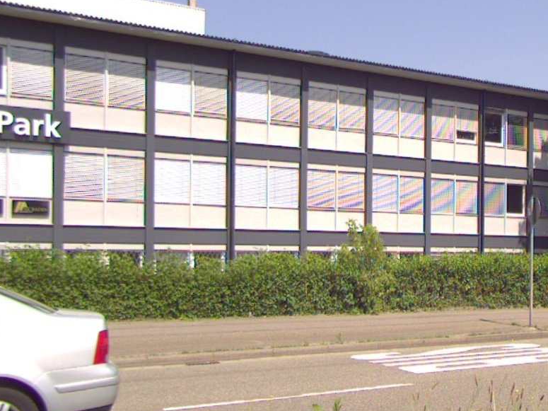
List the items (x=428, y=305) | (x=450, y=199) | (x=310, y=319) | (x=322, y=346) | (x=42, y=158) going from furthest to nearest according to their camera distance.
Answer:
(x=450, y=199) > (x=42, y=158) > (x=428, y=305) > (x=310, y=319) > (x=322, y=346)

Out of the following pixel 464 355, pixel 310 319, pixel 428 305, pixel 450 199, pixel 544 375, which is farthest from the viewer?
pixel 450 199

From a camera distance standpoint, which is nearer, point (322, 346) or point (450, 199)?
point (322, 346)

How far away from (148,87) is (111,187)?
160 inches

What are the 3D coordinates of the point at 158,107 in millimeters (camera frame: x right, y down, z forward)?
(-4440, -3727, 29384)

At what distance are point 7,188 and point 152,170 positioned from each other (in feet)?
16.6

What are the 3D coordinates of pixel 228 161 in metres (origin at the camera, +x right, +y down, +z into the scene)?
(-1.77, -1.73, 30.00)

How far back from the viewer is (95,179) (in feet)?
93.6

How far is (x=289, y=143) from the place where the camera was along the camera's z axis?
31.2 meters

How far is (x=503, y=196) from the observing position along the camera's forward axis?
42897 millimetres

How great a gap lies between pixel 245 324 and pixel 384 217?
64.4 ft

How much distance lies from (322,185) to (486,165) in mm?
9205

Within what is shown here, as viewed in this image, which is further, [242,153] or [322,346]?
[242,153]

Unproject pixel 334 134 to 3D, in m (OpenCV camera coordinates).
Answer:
(2.77, -3.11, 31.92)

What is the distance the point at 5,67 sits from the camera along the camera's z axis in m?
27.6

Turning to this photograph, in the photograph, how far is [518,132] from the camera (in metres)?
35.9

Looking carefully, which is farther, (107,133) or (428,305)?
(107,133)

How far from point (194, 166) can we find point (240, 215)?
2671 millimetres

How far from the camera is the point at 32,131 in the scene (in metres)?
27.6

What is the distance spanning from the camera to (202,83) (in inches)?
1181

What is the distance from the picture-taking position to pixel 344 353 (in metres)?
10.9

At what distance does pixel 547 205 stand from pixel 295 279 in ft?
78.7

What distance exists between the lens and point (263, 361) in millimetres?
10261
